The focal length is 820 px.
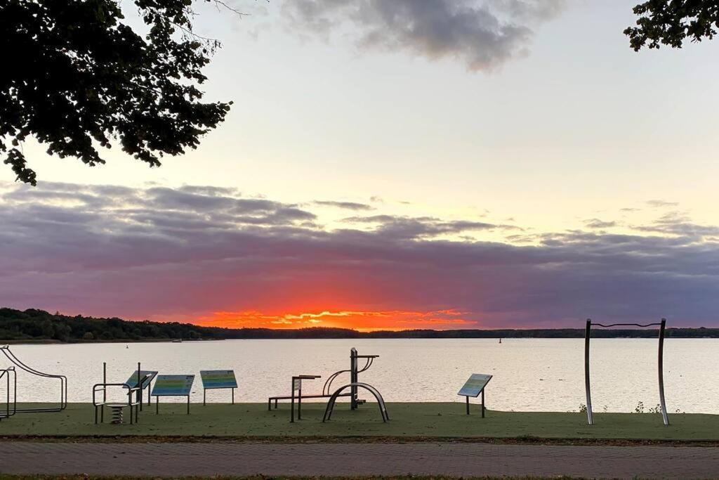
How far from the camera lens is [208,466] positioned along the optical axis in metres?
11.4

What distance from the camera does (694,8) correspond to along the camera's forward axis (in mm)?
13344

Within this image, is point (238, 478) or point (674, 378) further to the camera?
point (674, 378)

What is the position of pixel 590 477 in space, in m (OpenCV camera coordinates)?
(2.91, 2.98, 10.33)

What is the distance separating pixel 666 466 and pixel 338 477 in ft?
14.9

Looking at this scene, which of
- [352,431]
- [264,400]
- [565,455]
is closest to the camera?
[565,455]

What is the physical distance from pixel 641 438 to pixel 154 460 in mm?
8238

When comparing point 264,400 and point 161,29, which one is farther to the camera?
point 264,400

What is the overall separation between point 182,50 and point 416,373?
60744 millimetres

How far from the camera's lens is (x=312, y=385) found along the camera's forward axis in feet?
188

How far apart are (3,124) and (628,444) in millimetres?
11526

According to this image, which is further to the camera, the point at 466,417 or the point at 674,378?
the point at 674,378

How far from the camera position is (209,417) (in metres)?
18.8

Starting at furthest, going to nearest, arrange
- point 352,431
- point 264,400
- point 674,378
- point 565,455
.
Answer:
point 674,378, point 264,400, point 352,431, point 565,455

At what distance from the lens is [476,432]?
15398 millimetres

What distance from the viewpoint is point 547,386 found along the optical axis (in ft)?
168

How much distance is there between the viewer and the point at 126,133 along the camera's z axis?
13.9m

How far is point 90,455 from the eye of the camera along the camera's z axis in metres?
12.7

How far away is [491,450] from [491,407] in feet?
73.0

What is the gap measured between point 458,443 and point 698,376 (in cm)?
6115

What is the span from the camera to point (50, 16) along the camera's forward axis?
12570mm

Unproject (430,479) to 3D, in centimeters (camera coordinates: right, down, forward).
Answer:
(87, 296, 1015)

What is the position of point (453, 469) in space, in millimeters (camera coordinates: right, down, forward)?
(1277, 3094, 11109)
